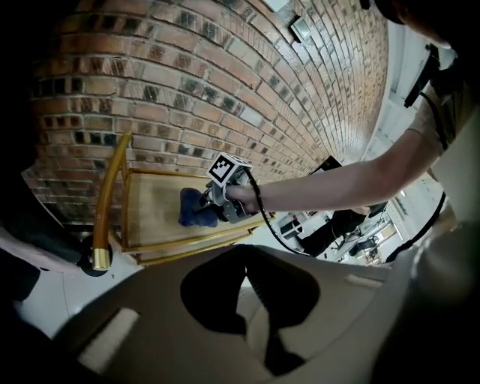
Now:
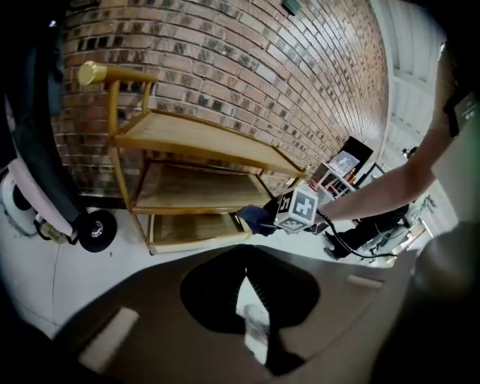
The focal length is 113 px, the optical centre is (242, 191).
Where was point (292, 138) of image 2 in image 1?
[271, 167]
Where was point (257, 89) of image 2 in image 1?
[240, 133]
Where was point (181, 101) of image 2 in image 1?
[161, 152]
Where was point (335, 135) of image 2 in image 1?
[315, 157]
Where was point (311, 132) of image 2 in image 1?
[291, 160]
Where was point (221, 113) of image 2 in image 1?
[202, 158]
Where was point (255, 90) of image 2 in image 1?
[237, 134]
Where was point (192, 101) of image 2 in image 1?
[172, 151]
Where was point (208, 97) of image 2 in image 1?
[188, 146]
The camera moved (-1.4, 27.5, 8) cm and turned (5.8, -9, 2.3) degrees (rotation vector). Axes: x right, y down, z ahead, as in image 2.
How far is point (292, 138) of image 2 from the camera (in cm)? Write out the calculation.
Same point in image 1: (271, 167)
Lens distortion: too large to triangulate
Depth by eye ≈ 74.1 cm
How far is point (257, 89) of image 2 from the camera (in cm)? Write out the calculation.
Same point in image 1: (240, 133)
Lens distortion: too large to triangulate
Depth by eye ≈ 43.7 cm
